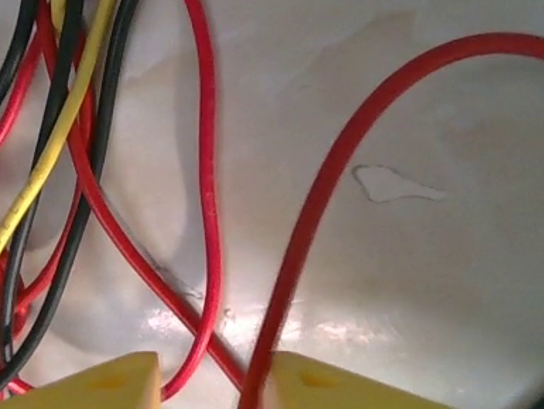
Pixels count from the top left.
Prompt: Checking: how far is the spot at [288, 193] from my camera right now? In m, please.
Response: 0.111m

Prompt: Does the spot at [414, 286] or the spot at [54, 338] sit farther from the camera?
Response: The spot at [54, 338]

Prompt: i need the depth for the spot at [134, 40]
In m, please.
Response: 0.110m

Prompt: At what distance from the camera does the spot at [256, 50] appear? In m, please.
Response: 0.105m

Prompt: how far between the spot at [256, 50] and the spot at [134, 40]
In m, please.
Response: 0.026m

Prompt: Distance between the spot at [10, 74] and the spot at [465, 34] please
In m, please.
Response: 0.090m

Prompt: What is the distance between the camera and the spot at [465, 34]? In m, please.
Response: 0.096m

